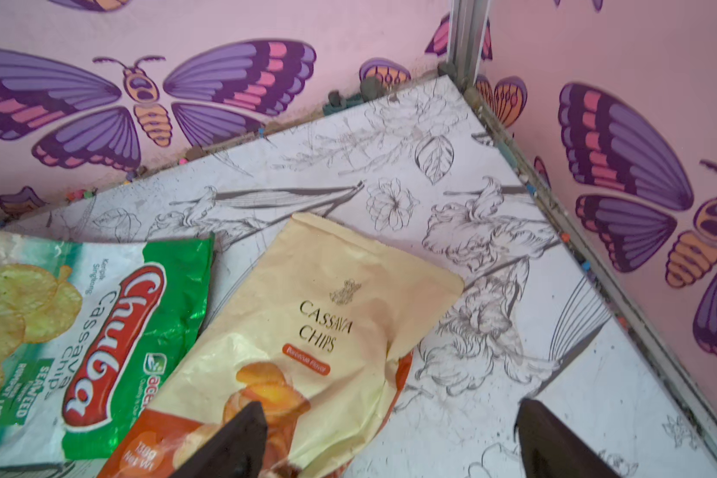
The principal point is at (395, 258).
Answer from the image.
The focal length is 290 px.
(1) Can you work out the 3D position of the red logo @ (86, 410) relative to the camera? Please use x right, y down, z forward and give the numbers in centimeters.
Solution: (-24.7, 11.8, 23.4)
